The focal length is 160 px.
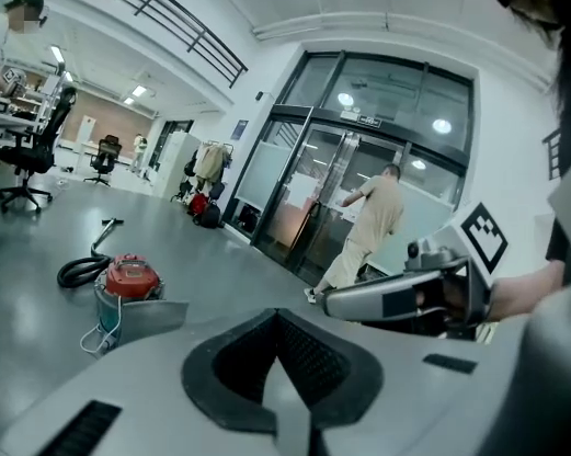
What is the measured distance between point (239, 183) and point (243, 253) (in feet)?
5.256

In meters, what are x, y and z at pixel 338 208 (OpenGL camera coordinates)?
(0.797, 0.288, -2.442)

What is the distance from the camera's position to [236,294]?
1.496 metres

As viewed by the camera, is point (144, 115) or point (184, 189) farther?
point (144, 115)

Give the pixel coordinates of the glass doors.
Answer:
(350, 180)

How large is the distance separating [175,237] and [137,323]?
1740 millimetres

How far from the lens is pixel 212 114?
11.887 ft

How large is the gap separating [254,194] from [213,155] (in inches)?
42.90

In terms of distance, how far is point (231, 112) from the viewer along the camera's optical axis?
3.236 meters

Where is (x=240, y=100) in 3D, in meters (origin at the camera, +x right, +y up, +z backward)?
(-0.998, 2.959, -3.152)

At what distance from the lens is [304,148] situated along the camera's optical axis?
2.741 m

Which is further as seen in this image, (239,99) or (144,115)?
(144,115)

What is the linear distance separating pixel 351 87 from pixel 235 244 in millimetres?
3763

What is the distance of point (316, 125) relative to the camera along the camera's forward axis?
2.653 metres

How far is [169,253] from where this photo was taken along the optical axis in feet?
4.994

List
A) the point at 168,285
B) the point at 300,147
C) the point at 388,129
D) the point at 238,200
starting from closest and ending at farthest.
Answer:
the point at 168,285, the point at 388,129, the point at 300,147, the point at 238,200

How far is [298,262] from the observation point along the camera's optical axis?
2665 mm

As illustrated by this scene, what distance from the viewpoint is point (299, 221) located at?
2705 millimetres
